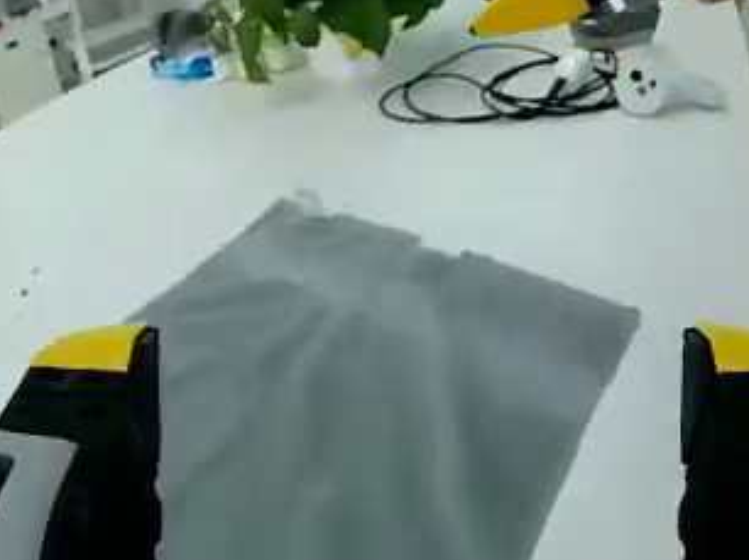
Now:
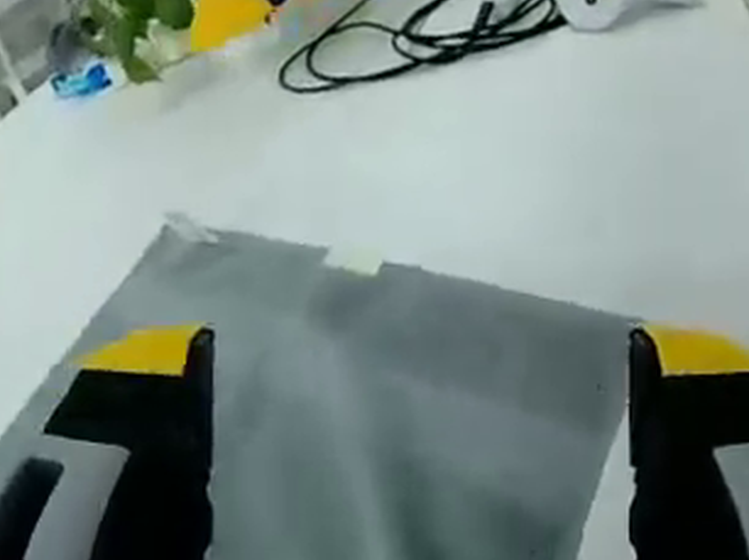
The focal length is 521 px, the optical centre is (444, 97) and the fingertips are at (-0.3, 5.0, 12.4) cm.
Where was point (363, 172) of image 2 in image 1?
[452, 188]
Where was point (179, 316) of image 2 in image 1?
[286, 271]
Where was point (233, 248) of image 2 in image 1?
[340, 226]
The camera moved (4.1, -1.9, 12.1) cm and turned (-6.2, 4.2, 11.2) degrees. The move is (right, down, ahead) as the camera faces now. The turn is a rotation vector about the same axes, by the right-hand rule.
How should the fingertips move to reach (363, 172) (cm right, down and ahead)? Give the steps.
Match in image 1: (452, 188)
Lens distortion: small
With the camera's turn undone = (452, 188) rotated by (6.2, -4.2, -11.2) degrees = (426, 132)
Shift in x = 426 - 363 = 63 px
Pixels from centre = 426 - 444 = -18 px
Depth = (focal length * move right - pixels from centre * move ahead) / shift = (521 * 4.1 - (-18) * 12.1) / 63 = (2136.1 - (-217.8)) / 63 = 2353.9 / 63 = 37.4 cm
Right of the camera = (x - centre x) * depth / focal length = (363 - 444) * 37.4 / 521 = -5.8 cm
Down from the camera = (y - centre y) * depth / focal length = (172 - 97) * 37.4 / 521 = 5.4 cm
Offset = (right, down, depth) - fingertips = (-5.8, 5.4, 37.4) - (-0.3, 5.0, 12.4) = (-5.5, 0.4, 25.0) cm
Would the fingertips close on that exact spot? no
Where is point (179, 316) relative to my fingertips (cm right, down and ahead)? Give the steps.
Match in image 1: (286, 271)
Lens distortion: too large to triangulate
Estimated depth ≈ 27.9 cm
Right of the camera ≈ -16.8 cm
Down from the camera ≈ 14.0 cm
Offset = (right, down, depth) - fingertips = (-16.8, 14.0, 27.9) - (-0.3, 5.0, 12.4) = (-16.5, 9.0, 15.5) cm
Would the fingertips close on that exact spot? no
